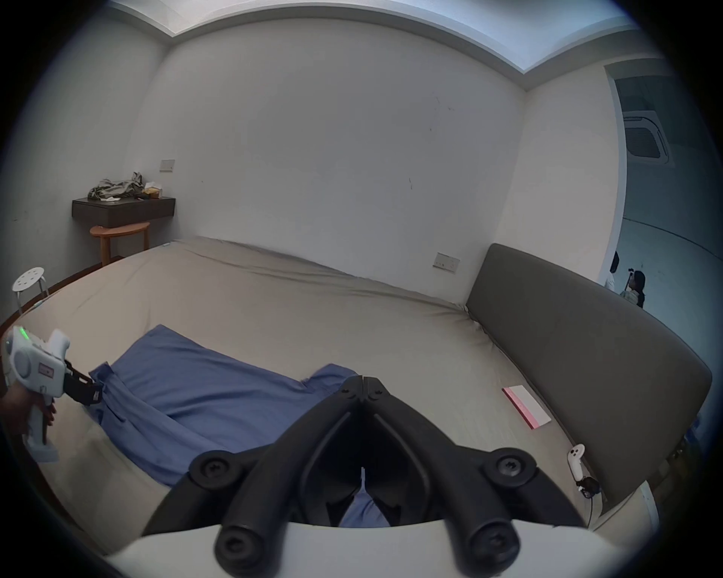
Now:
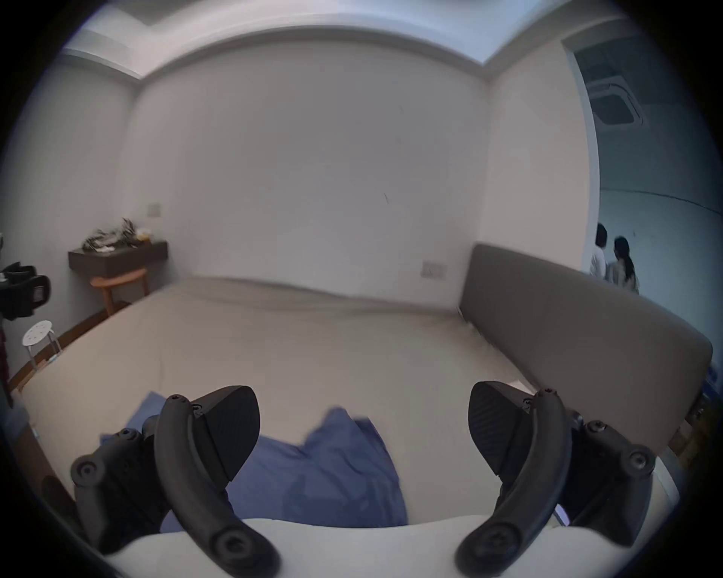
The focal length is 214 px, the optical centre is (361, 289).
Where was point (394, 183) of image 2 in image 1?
[419, 168]
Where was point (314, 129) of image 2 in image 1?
[345, 102]
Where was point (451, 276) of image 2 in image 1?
[462, 272]
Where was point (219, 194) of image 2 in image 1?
[236, 155]
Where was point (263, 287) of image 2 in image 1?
[268, 255]
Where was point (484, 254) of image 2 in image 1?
[499, 256]
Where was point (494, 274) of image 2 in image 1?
[507, 276]
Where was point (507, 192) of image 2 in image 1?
[530, 196]
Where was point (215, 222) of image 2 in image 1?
[228, 183]
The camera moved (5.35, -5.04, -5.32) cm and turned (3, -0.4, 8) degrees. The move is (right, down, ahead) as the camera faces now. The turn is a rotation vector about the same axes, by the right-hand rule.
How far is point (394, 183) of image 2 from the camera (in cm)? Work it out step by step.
Match in image 1: (419, 168)
Lens distortion: too large to triangulate
Depth by eye ≈ 121.9 cm
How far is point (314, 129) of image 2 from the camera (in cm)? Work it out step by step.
Match in image 1: (345, 102)
Lens distortion: too large to triangulate
Depth by eye ≈ 107.6 cm
